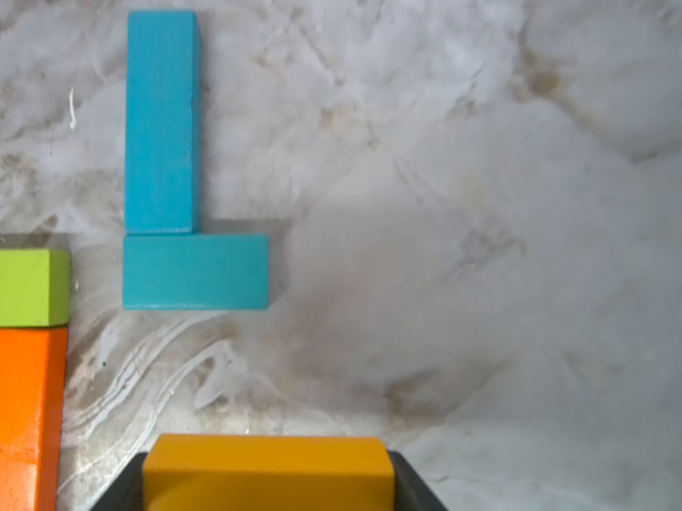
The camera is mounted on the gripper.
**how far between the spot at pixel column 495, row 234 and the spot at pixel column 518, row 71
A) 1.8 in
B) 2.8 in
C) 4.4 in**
B

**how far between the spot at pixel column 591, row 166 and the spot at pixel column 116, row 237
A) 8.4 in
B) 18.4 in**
A

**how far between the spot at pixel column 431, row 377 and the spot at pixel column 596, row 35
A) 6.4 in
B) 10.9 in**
A

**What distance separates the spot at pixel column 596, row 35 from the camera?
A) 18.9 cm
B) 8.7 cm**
A

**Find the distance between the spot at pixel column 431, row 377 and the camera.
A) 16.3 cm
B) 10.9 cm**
A

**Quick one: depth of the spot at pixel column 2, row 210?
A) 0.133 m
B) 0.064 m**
A

